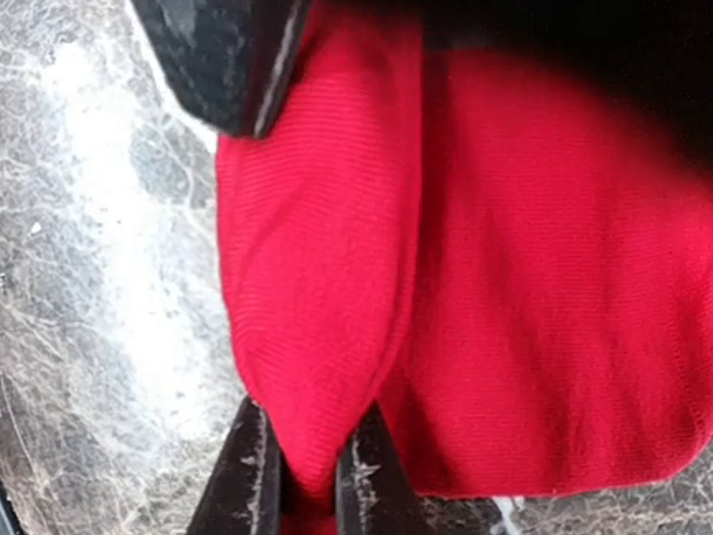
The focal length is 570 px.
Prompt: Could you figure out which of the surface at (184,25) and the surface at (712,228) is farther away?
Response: the surface at (712,228)

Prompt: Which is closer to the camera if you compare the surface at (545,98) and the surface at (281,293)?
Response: the surface at (281,293)

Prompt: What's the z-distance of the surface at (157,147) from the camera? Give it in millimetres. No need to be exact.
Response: 101 mm

